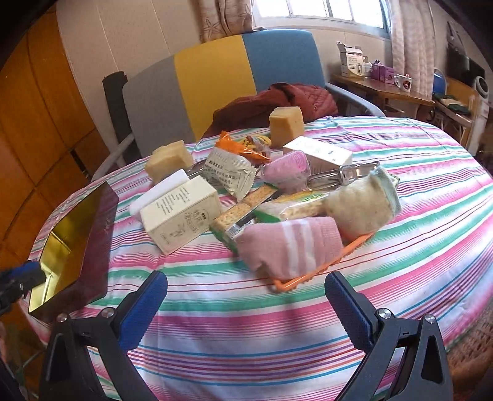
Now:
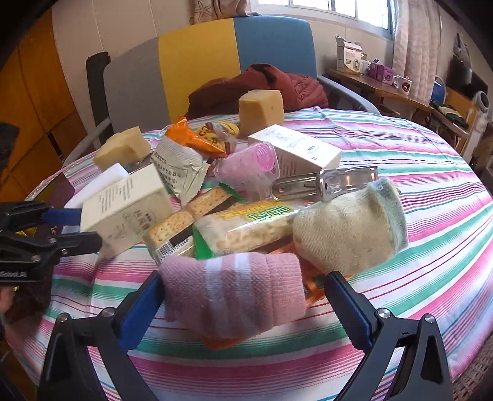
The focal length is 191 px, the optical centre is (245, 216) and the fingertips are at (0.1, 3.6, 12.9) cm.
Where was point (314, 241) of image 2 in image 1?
[341, 209]
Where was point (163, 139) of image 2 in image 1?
[215, 150]
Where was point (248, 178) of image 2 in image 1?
[289, 177]
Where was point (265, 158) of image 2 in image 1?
[300, 161]
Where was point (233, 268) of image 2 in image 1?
[299, 223]
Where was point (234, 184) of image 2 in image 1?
[277, 182]
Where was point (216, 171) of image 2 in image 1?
[262, 174]
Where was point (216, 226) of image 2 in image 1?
[276, 206]
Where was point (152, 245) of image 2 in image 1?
[221, 228]
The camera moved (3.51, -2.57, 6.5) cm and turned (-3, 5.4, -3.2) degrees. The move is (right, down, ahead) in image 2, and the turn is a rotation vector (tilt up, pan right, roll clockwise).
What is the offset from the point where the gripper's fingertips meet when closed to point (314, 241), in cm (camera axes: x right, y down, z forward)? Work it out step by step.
Same point in image 1: (341, 209)
Lens distortion: small
Corrected for the turn = (341, 209) rotated by (3, -5.4, 3.2) degrees = (320, 204)
Parallax in y = 204 - 241 = -37 px
Pixels from centre = 204 - 216 = -12 px
Depth = (focal length * move down - pixels from centre * move ahead) / parallax = (191 * (-2.57) - (-12) * 6.5) / (-37) = (-490.87 - (-78)) / (-37) = -412.87 / (-37) = 11.2 cm
Right of the camera ~ 4.3 cm
Down from the camera ~ 1.5 cm
From the fingertips = (right, down, depth) - fingertips = (4.3, 1.5, 11.2) - (0.1, 3.6, 12.9) = (4.2, -2.1, -1.7) cm
Is that point where the fingertips would close? no
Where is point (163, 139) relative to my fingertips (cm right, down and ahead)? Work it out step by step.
Same point in image 1: (215, 150)
Lens distortion: too large to triangulate
Estimated depth ~ 20.6 cm
Right of the camera ~ -10.0 cm
Down from the camera ~ -9.4 cm
From the fingertips = (right, down, depth) - fingertips = (-10.0, -9.4, 20.6) - (0.1, 3.6, 12.9) = (-10.1, -13.0, 7.7) cm
Is that point where the fingertips would close? no
